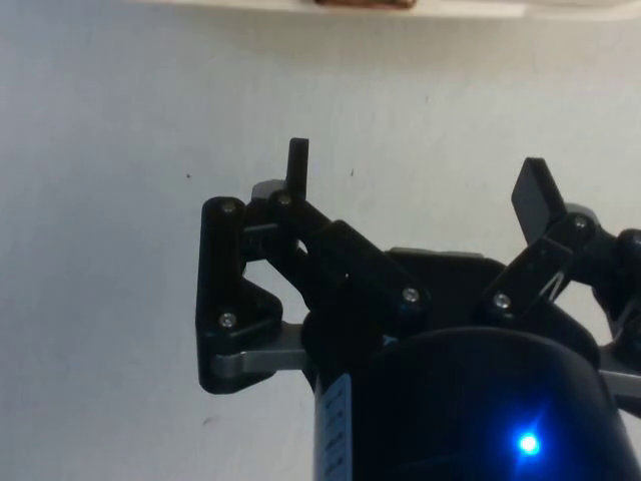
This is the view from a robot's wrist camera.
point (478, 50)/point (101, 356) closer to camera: Point (478, 50)
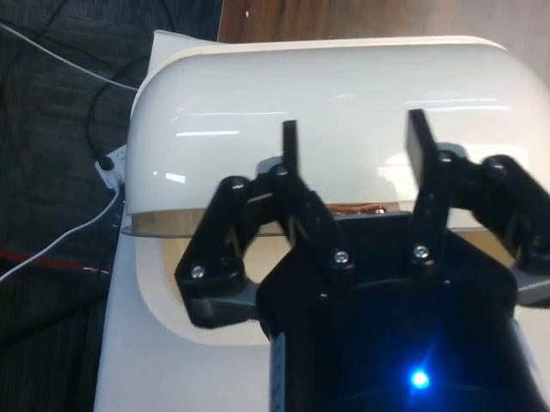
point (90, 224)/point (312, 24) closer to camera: Point (312, 24)
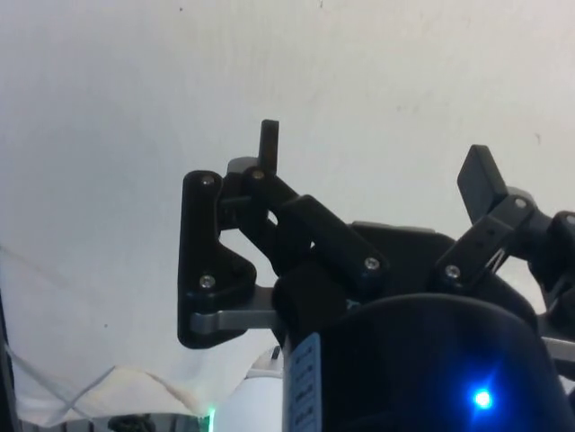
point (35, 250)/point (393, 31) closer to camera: Point (393, 31)
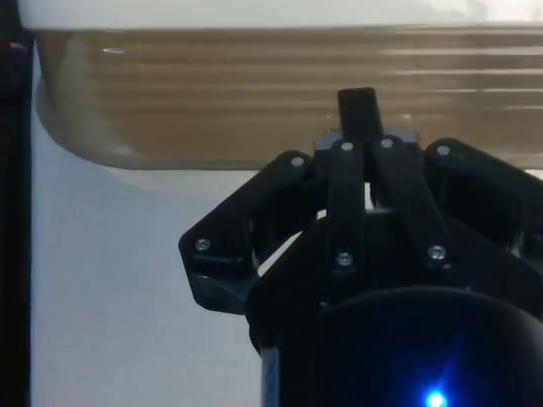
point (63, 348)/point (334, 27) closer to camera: Point (334, 27)
